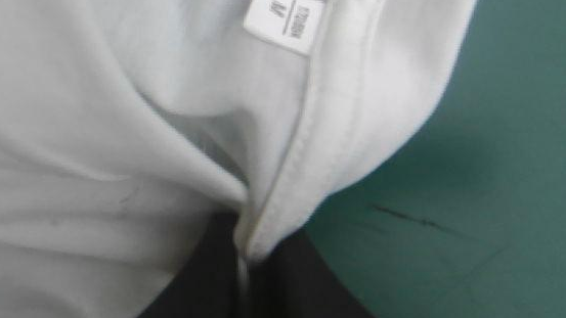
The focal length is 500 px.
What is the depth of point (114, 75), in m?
0.088
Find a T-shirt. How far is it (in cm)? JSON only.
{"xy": [77, 100], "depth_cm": 9.0}
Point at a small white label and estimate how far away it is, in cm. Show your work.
Pixel: (286, 20)
Endpoints: (252, 1), (316, 27)
Apparent span = √((316 - 252)² + (27 - 1)²) = 69 px
Actual span ≈ 1.3 cm
Distance from the camera = focal length × actual span / apparent span = 500 × 1.3 / 69 = 9.4 cm
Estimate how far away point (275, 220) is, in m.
0.098
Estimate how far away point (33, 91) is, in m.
0.089
